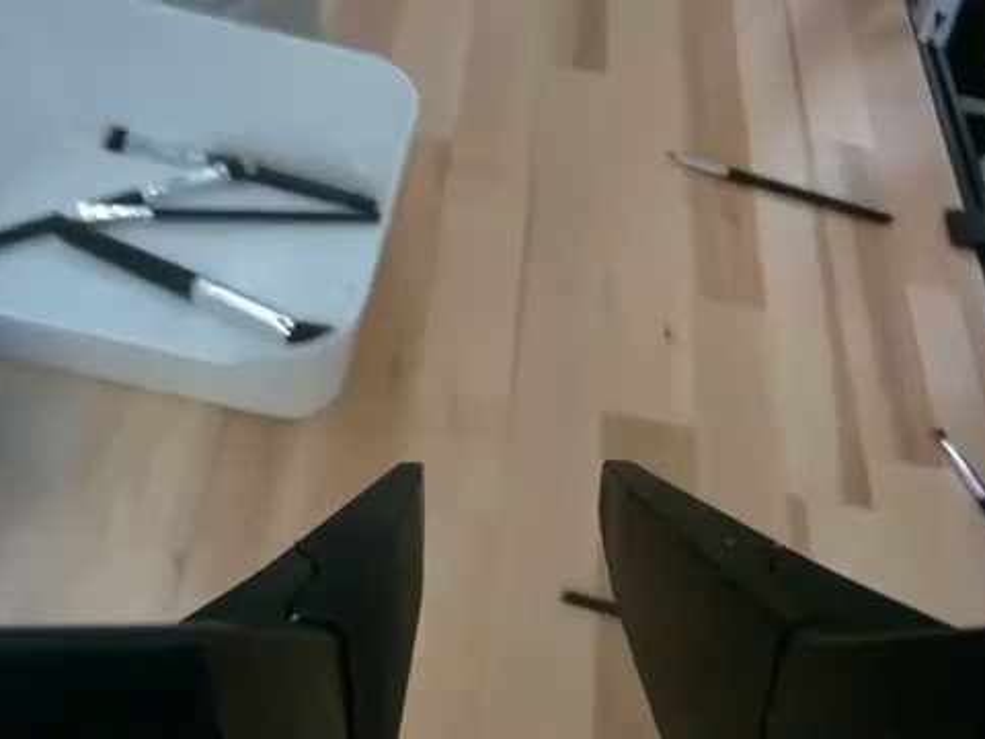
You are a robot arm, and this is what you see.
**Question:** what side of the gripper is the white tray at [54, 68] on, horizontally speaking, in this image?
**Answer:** left

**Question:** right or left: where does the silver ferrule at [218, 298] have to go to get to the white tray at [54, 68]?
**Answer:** left

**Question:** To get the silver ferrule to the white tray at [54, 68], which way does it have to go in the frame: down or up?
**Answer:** up

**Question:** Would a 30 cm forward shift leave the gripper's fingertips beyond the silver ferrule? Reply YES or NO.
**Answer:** YES

